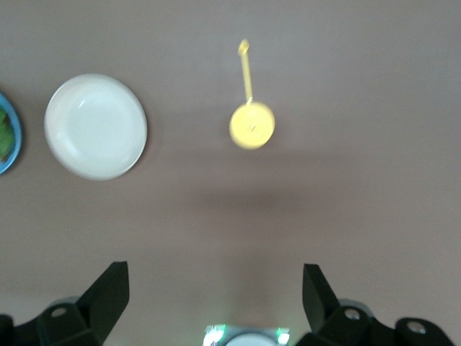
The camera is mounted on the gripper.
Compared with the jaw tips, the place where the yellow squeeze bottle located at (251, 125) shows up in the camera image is higher.
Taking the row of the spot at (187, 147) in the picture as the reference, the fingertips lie below it.
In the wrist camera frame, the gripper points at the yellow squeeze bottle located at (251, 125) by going up.
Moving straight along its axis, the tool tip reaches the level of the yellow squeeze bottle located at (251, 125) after 26.4 cm.
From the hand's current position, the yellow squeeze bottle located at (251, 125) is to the right.
